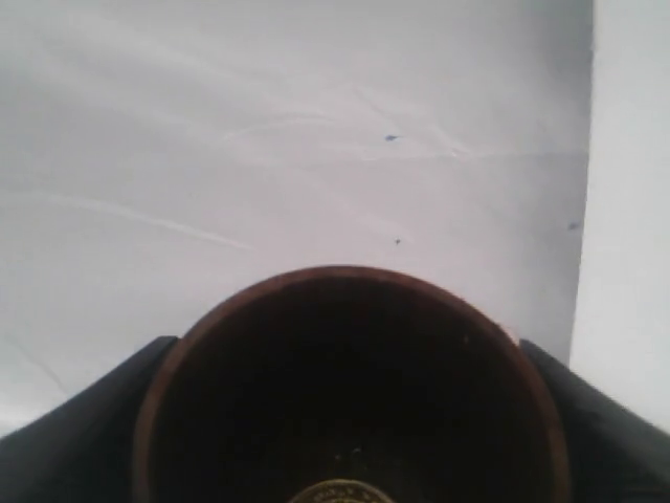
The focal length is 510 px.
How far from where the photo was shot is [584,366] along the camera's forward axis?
1.533ft

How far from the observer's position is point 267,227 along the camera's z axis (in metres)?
0.465

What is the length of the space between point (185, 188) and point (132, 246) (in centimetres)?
6.7

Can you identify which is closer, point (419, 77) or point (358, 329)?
point (358, 329)

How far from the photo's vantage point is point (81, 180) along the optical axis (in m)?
0.425

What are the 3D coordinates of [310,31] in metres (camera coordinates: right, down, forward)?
(-0.020, -0.169, 0.443)

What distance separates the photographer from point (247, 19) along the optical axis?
0.433m

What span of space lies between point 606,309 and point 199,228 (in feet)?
1.165

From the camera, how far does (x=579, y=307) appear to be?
1.558 ft

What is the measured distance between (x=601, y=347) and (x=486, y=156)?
0.195 m

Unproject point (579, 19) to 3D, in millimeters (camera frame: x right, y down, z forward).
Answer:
(227, -194, 482)

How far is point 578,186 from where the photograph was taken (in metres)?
0.513

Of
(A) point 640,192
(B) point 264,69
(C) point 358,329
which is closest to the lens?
(C) point 358,329

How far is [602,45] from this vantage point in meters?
0.438

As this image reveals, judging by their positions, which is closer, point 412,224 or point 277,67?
point 277,67

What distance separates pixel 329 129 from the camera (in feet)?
1.508

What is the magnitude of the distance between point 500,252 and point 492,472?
440 millimetres

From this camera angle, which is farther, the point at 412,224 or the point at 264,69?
the point at 412,224

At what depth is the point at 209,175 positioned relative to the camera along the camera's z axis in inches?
17.63

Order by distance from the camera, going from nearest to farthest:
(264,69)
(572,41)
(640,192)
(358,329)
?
1. (358,329)
2. (640,192)
3. (264,69)
4. (572,41)

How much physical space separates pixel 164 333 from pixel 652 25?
0.462 meters

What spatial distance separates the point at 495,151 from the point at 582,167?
0.309ft

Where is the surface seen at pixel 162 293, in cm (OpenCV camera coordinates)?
(-15.1, 5.7, 45.4)
